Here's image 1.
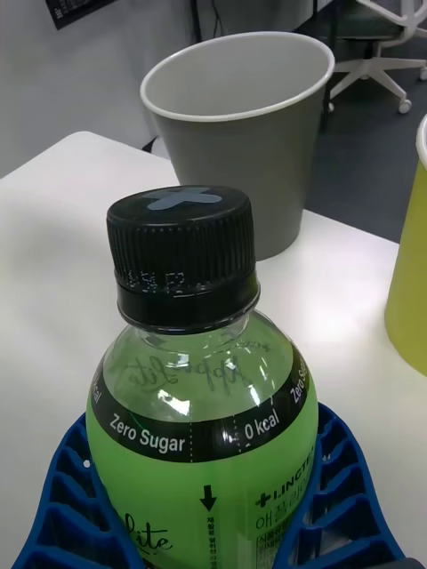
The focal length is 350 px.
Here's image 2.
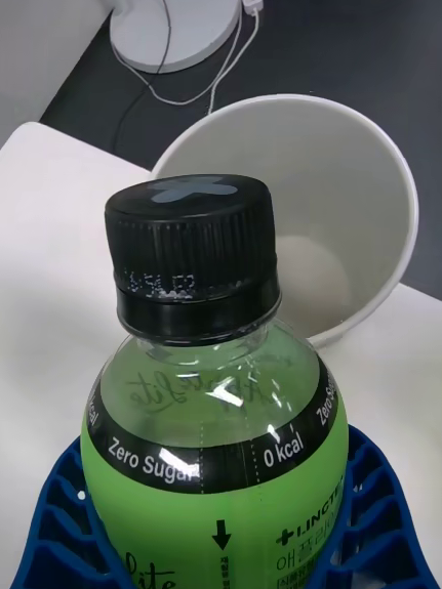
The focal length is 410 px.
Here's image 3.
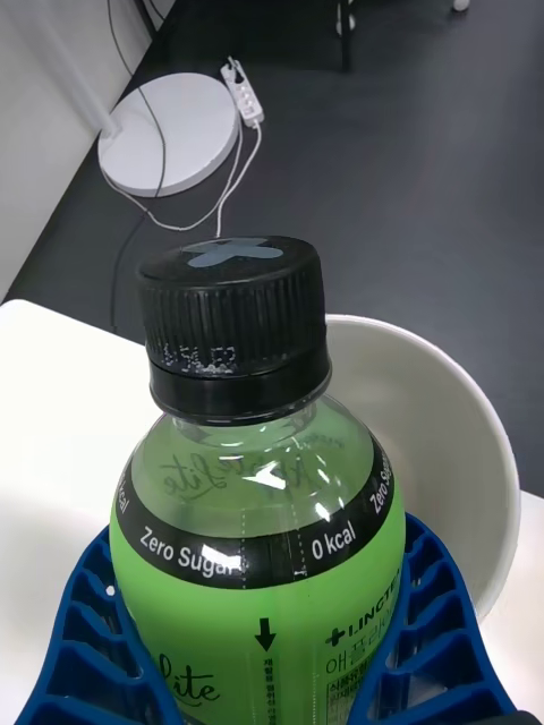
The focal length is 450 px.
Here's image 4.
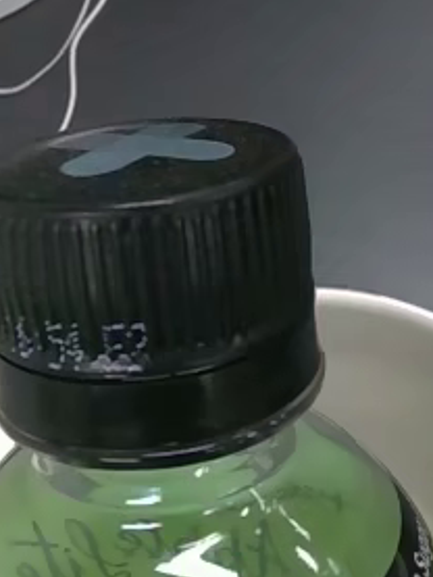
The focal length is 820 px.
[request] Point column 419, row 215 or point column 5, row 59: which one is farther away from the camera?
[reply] point column 5, row 59
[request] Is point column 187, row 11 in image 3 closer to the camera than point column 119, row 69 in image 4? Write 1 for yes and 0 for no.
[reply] 0
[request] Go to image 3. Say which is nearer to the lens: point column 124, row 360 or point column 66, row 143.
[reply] point column 124, row 360
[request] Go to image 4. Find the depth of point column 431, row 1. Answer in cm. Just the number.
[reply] 142.4
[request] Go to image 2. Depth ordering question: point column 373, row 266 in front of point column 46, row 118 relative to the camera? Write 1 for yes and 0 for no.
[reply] 1
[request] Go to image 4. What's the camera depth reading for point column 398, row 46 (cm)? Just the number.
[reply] 140.3
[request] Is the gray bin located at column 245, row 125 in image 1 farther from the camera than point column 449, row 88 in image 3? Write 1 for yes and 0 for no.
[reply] 0
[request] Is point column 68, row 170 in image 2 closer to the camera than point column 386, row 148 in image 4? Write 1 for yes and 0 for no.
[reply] 1
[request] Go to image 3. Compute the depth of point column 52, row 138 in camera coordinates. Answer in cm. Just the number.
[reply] 163.1
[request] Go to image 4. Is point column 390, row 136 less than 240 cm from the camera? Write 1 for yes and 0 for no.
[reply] 1
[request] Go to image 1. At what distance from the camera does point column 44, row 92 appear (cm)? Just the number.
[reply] 156.9
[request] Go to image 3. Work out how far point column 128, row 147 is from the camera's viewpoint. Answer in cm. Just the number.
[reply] 169.8
